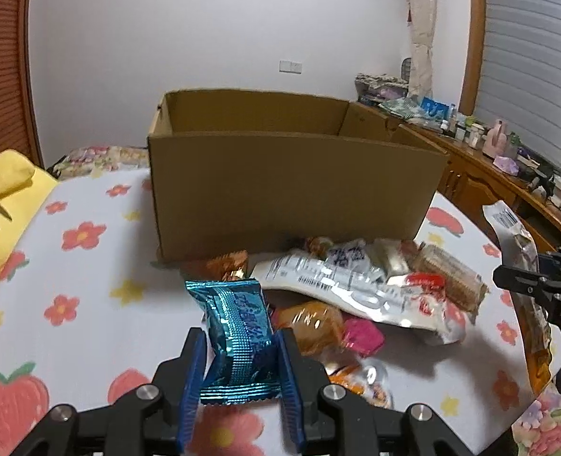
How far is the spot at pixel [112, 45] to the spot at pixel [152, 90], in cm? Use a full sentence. The vector from the spot at pixel [112, 45] to the spot at pixel [152, 90] has a length of 45.9 cm.
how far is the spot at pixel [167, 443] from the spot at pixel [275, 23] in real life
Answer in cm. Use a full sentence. The spot at pixel [275, 23] and the spot at pixel [167, 443] are 223.7 cm apart.
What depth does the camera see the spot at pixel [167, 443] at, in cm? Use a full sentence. Relative to the camera, the spot at pixel [167, 443] sits at a depth of 5.2 cm.
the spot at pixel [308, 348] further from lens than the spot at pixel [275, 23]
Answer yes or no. no
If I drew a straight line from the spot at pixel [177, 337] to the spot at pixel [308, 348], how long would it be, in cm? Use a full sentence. The direct distance between the spot at pixel [177, 337] and the spot at pixel [308, 348] works out to 9.5 cm.
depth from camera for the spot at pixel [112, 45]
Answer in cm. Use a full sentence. The distance between the lens and the spot at pixel [112, 45] is 144.0 cm.
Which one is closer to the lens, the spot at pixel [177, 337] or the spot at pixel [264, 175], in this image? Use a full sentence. Between the spot at pixel [177, 337] and the spot at pixel [264, 175], the one that comes first in depth is the spot at pixel [177, 337].
